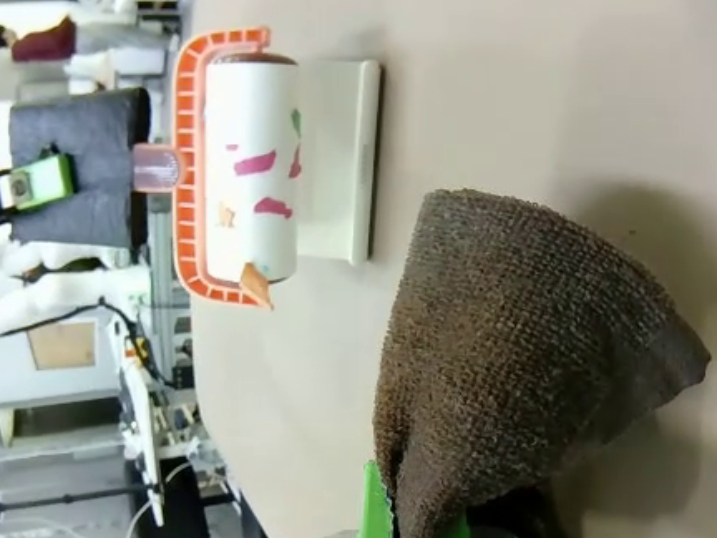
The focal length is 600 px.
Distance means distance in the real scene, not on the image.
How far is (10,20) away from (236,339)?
520.0 cm

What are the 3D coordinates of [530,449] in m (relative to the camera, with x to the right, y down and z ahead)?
(0.032, 0.034, 0.108)

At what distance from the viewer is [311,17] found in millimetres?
385

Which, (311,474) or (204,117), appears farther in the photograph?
(311,474)

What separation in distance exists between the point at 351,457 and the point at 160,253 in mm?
1749

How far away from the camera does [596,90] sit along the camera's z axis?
185mm

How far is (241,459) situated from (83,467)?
15.402 feet

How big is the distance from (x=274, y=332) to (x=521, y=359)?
15.36 inches

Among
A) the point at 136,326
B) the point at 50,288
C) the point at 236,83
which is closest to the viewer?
the point at 236,83

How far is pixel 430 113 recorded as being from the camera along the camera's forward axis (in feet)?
0.89

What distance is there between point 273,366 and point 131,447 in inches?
89.69

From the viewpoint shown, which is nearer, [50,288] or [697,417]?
[697,417]

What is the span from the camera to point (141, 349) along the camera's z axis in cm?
211.7

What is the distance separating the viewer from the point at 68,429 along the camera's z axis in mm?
4993

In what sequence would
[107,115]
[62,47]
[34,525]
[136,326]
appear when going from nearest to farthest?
[107,115] < [136,326] < [34,525] < [62,47]

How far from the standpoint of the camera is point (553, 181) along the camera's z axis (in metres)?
0.21

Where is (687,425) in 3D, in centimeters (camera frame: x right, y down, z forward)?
(9.8, 4.6, 15.9)

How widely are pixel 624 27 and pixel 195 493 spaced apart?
2571 millimetres

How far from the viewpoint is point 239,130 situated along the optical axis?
0.27m

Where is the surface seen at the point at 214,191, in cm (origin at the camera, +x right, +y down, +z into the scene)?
(-6.9, -3.8, 28.6)

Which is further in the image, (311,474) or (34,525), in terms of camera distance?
(34,525)

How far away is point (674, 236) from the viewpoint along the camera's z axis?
163 mm

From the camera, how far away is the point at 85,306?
6.334 feet
